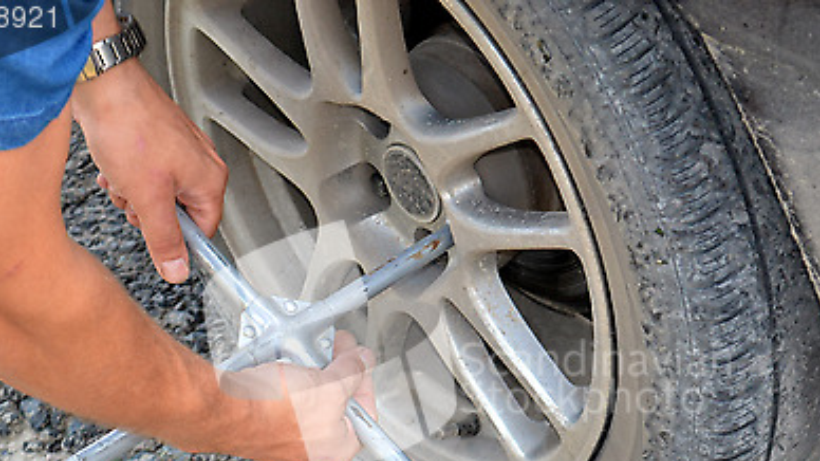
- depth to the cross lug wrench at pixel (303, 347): 1.54 m.
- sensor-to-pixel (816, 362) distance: 1.40 m.
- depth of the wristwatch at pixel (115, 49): 1.51 m.
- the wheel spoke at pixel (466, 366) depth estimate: 1.61 m.
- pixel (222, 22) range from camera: 1.63 m.
